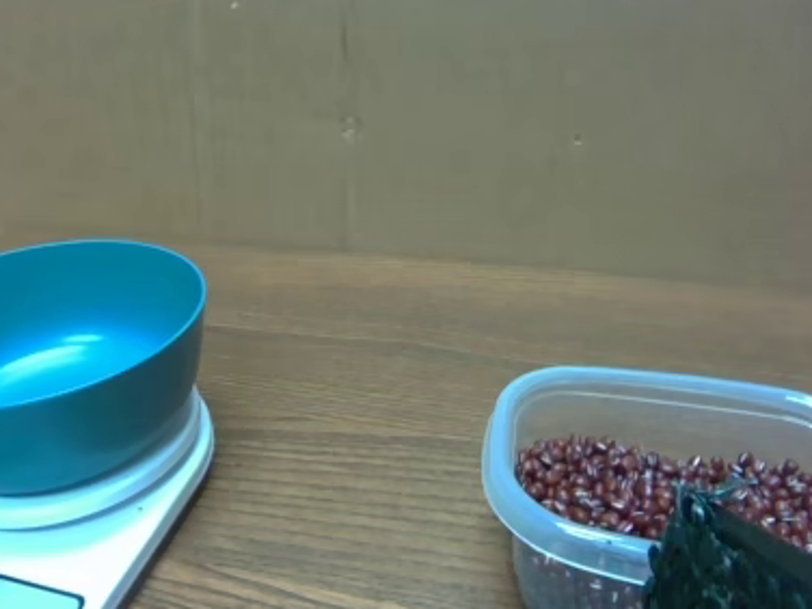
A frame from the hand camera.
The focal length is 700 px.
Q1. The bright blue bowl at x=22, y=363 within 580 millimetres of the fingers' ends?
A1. yes

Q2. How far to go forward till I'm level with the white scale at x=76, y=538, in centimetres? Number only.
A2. 16.1

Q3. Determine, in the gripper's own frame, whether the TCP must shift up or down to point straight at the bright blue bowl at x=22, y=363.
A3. down

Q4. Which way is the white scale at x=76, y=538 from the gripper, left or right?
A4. left

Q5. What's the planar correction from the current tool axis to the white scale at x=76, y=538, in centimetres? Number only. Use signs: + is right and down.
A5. (-11.3, 16.6)

